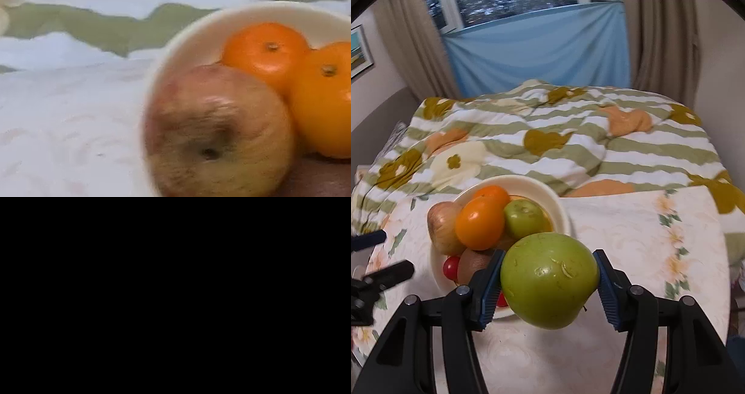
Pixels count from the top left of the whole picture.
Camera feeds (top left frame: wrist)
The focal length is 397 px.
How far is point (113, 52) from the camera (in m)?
0.481
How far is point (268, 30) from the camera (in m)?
0.226
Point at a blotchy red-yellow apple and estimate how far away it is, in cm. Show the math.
Position in the image: (218, 139)
Edge pixels: (148, 161), (290, 121)
Size in the image = sqrt((290 - 148)^2 + (161 - 121)^2) = 148 px
Actual size: about 6.7 cm
Depth = focal length * actual size / size in the image = 397 * 6.7 / 148 = 18.0 cm
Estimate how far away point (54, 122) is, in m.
0.236
